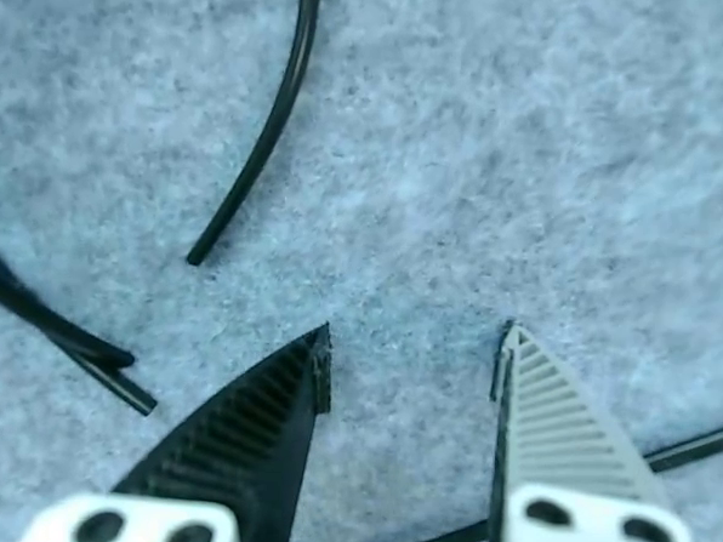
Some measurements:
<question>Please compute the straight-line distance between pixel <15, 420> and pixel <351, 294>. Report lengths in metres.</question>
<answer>0.087 m</answer>
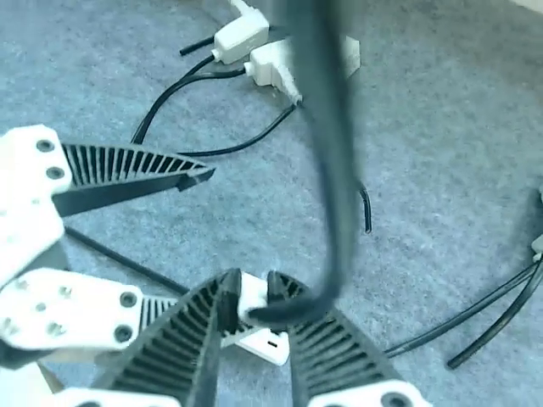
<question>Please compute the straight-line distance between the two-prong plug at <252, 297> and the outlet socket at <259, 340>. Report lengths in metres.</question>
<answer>0.120 m</answer>
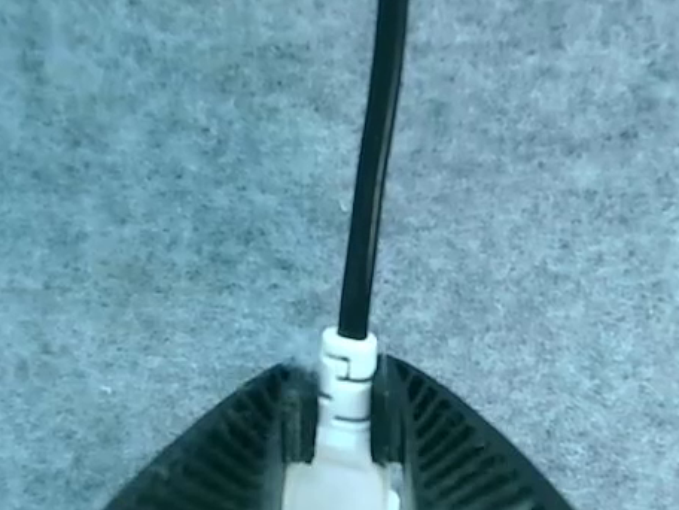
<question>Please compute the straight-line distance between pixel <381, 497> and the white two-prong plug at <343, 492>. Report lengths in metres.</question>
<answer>0.007 m</answer>
